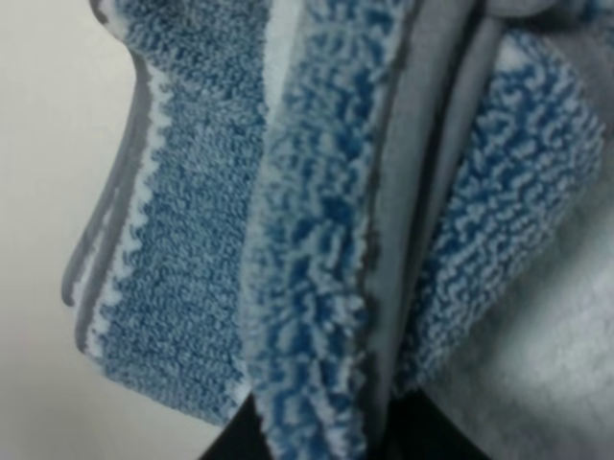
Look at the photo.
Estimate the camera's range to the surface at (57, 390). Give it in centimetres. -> 20.7 centimeters.
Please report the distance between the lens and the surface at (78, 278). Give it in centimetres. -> That's 19.2 centimeters.
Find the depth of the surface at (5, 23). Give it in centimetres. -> That's 19.1 centimeters.
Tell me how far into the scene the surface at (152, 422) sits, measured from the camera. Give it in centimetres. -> Roughly 20.5 centimeters from the viewpoint.
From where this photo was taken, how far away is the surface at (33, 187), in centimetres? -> 19.7 centimeters.
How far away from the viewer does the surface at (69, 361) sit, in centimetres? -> About 20.5 centimeters.
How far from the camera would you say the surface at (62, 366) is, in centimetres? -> Depth: 20.6 centimeters.
